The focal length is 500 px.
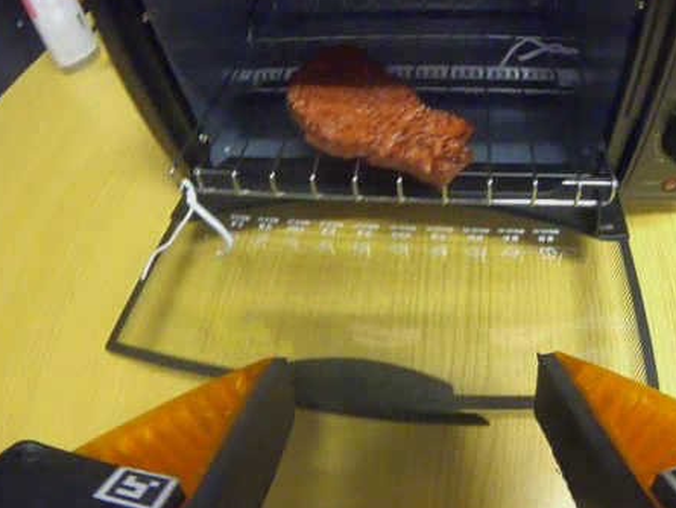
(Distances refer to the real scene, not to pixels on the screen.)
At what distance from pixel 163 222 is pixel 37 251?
0.130 meters

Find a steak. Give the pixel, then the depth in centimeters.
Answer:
[382, 122], 22.9 centimeters

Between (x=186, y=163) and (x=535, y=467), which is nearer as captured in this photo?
(x=535, y=467)

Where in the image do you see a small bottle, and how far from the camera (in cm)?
(53, 5), 43.1 cm

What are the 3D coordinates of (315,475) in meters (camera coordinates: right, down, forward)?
(-0.015, 0.126, 0.223)

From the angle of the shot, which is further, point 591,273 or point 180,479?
point 591,273

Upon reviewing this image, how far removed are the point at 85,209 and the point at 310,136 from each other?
230mm

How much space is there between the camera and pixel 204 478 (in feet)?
0.312

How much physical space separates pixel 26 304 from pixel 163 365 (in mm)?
150

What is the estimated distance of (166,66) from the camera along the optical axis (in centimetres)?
23.7

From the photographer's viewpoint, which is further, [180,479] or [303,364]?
[303,364]

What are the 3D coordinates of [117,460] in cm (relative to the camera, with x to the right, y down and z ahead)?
(-5.1, 5.6, 9.8)

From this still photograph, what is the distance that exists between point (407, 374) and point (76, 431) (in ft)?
0.684

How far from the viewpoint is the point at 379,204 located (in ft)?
0.992

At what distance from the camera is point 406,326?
0.256 metres

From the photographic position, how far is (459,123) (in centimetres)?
22.1

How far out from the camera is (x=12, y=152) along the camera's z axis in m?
0.459

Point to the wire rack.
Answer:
[392, 181]

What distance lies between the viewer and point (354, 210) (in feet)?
0.998

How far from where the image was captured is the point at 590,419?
10.8cm
